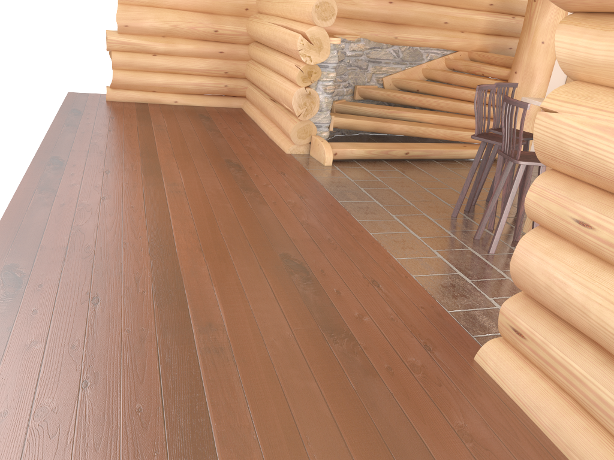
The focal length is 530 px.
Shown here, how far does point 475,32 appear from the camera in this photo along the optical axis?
8540 millimetres

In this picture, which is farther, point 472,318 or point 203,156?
point 203,156

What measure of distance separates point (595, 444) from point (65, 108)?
26.9 ft

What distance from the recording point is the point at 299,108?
268 inches

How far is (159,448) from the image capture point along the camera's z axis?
2.31m

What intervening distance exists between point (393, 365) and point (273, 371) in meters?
0.69

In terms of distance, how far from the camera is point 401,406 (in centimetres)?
272

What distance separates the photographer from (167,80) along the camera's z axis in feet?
30.1

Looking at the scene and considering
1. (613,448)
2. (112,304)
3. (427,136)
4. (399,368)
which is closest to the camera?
(613,448)

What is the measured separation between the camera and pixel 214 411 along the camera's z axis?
8.38 ft

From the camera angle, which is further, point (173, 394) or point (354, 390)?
point (354, 390)

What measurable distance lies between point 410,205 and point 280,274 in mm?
2253

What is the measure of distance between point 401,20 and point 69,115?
203 inches

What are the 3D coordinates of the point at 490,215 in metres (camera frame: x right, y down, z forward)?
(1.80, -0.14, 5.22)

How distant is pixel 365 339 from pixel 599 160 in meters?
1.62

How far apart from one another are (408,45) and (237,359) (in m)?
6.78

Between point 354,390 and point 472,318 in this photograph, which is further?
point 472,318

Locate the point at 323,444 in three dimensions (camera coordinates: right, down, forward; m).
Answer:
(0.08, 0.98, 2.44)

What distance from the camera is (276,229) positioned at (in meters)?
4.70

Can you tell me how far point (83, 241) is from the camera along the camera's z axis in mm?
4082

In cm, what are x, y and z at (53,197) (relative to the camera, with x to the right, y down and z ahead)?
(-230, -30, 483)

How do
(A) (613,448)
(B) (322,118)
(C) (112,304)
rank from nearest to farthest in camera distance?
(A) (613,448)
(C) (112,304)
(B) (322,118)

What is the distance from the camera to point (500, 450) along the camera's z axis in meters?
2.51
